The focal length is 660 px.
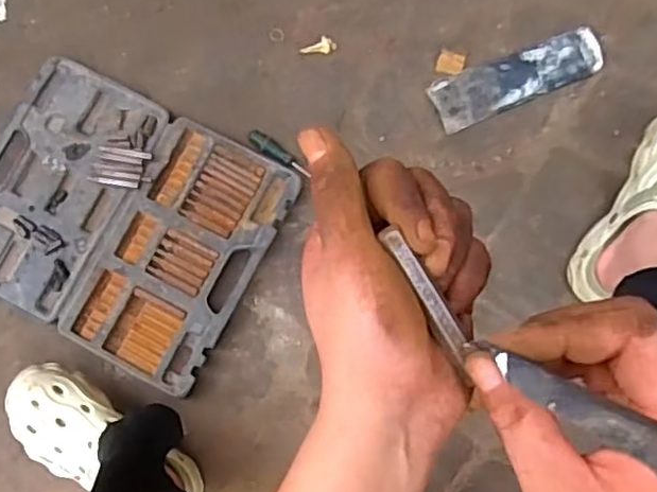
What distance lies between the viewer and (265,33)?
94.9cm

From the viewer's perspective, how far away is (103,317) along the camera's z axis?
812mm

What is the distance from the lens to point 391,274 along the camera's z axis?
10.51 inches

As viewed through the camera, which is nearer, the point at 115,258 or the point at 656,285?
the point at 656,285

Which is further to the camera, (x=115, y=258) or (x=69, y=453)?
(x=115, y=258)

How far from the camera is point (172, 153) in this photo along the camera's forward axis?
87.2 centimetres

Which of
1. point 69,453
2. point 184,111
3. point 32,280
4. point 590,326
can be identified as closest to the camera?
point 590,326

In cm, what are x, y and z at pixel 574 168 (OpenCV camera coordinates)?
(30.7, -9.6, 96.4)

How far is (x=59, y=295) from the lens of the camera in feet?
2.661

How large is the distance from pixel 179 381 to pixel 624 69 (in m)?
0.710

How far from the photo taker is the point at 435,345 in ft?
0.917

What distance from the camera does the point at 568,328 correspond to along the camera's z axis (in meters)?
0.258

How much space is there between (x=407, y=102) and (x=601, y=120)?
0.250m

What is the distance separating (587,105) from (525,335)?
0.787 m

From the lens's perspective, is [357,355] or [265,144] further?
[265,144]

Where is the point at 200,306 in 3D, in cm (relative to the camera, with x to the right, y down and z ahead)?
(-16.6, 7.9, 83.1)

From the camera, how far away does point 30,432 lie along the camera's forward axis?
68.6 centimetres

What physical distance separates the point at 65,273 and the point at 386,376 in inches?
26.21

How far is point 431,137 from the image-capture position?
3.084ft

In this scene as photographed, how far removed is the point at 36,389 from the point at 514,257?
0.619m

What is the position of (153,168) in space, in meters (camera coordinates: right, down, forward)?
(-0.234, -0.105, 0.860)

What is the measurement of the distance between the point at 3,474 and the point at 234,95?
59.8 centimetres

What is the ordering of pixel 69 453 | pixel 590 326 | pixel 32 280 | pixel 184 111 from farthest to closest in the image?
pixel 184 111 > pixel 32 280 > pixel 69 453 > pixel 590 326
